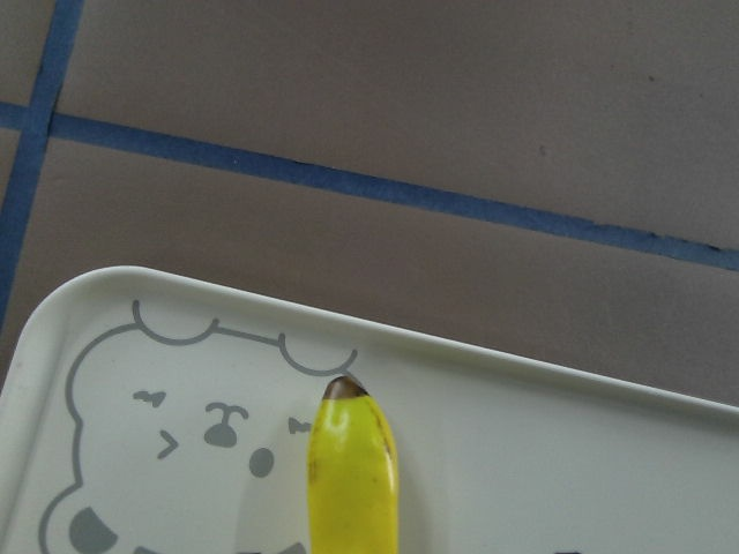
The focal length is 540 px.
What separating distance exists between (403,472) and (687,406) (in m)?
0.128

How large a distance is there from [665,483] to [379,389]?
0.435 feet

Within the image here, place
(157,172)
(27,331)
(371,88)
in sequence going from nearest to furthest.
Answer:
1. (27,331)
2. (157,172)
3. (371,88)

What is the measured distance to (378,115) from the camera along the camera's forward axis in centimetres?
23.1

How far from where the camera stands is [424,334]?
0.725 ft

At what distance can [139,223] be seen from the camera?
0.674 feet

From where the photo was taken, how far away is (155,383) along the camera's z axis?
19.6 centimetres

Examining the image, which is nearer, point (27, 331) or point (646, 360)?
point (27, 331)

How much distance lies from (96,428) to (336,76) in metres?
0.167

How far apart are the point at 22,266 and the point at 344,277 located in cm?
11.9

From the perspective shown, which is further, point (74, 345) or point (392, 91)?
point (392, 91)

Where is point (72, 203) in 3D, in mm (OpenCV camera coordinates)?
(-112, -29, 202)

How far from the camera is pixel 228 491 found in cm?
19.6

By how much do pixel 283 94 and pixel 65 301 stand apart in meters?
0.117

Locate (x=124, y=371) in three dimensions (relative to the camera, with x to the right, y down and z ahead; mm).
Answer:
(-89, 33, 195)

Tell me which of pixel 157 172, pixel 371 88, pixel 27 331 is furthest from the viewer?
pixel 371 88

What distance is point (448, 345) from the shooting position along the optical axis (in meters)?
0.213

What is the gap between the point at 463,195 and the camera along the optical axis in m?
0.233

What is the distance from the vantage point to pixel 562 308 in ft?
0.770

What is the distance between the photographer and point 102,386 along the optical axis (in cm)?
19.3

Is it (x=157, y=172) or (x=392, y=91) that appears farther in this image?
(x=392, y=91)

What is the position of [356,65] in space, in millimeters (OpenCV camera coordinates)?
(-6, -93, 232)

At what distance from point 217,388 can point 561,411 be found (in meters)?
0.141
